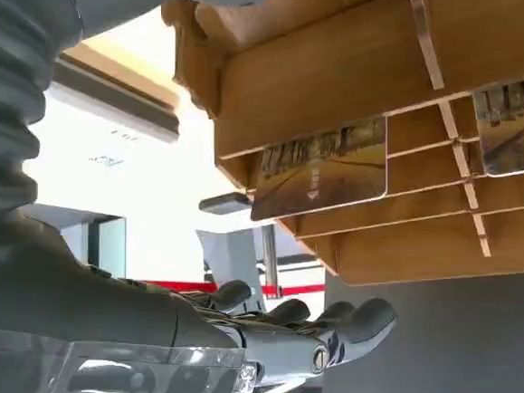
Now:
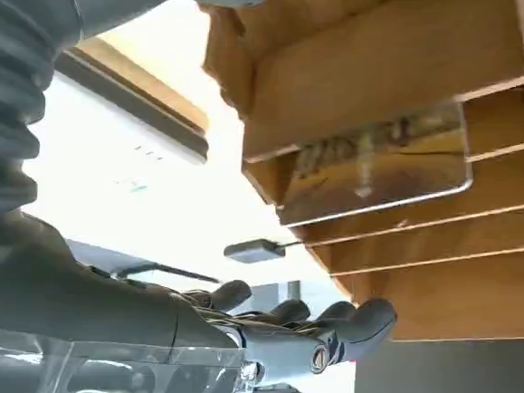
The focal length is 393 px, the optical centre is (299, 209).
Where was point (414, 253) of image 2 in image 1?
[363, 218]
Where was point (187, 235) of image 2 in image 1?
[162, 194]
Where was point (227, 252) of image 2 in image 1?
[202, 206]
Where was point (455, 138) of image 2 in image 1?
[381, 150]
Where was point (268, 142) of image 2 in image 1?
[236, 142]
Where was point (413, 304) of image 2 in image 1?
[366, 255]
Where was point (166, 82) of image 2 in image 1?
[135, 70]
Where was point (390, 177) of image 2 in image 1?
[333, 184]
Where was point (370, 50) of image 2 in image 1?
[317, 63]
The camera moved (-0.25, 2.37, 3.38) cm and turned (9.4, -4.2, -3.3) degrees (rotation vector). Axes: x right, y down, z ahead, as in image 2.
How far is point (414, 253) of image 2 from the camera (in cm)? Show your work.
In image 1: (363, 218)
Lens distortion: small
Corrected for the turn = (363, 218) rotated by (-9.4, 4.2, 3.3) degrees = (392, 289)
Shift in y = 289 - 253 = 36 px
Pixels from centre = 289 - 209 = 80 px
Depth = (focal length * move down - pixels from centre * move ahead) / shift = (393 * 2.37 - 80 * 3.38) / 36 = (931.41 - 270.4) / 36 = 661.01 / 36 = 18.4 cm
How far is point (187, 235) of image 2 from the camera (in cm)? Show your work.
In image 1: (162, 194)
Lens distortion: small
Corrected for the turn = (162, 194) rotated by (-9.4, 4.2, 3.3) degrees = (192, 251)
Shift in y = 251 - 235 = 16 px
Pixels from centre = 251 - 209 = 42 px
Depth = (focal length * move down - pixels from centre * move ahead) / shift = (393 * 2.37 - 42 * 3.38) / 16 = (931.41 - 141.96) / 16 = 789.45 / 16 = 49.3 cm
